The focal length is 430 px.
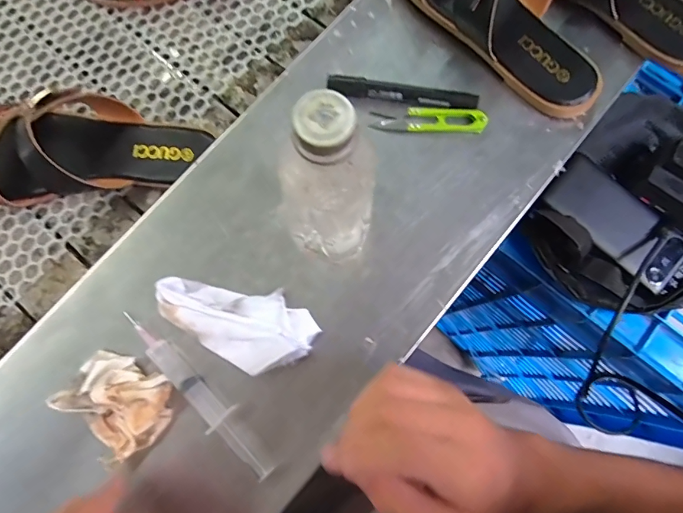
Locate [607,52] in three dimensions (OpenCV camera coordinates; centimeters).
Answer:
(24.0, -18.4, 38.7)

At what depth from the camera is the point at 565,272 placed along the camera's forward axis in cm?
44.3

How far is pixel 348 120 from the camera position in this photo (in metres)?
0.197

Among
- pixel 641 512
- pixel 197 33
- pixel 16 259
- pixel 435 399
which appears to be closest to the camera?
pixel 435 399

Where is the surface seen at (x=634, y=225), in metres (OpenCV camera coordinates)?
(0.301, -0.032, 0.441)

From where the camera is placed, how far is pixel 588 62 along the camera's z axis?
0.377 meters

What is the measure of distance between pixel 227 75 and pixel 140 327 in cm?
25.4

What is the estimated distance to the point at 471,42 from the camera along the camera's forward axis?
38.6cm

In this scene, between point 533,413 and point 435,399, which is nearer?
point 435,399

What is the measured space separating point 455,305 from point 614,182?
1.255 feet

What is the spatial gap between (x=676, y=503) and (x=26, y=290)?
0.552 meters

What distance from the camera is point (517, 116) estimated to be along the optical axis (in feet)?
1.267

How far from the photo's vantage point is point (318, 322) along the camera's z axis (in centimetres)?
34.7

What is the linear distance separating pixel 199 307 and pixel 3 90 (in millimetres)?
315

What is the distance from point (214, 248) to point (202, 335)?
2.85 inches

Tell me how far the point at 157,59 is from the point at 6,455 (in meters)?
0.371

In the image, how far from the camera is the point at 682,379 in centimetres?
44.0

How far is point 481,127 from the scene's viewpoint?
0.375m

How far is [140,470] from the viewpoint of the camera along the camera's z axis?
1.079ft

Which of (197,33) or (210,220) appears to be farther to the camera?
(197,33)

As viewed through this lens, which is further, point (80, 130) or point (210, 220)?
point (80, 130)

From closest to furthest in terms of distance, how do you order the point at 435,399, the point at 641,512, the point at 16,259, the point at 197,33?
the point at 435,399 < the point at 641,512 < the point at 16,259 < the point at 197,33

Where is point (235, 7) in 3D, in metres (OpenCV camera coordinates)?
(-0.110, -0.258, 0.446)
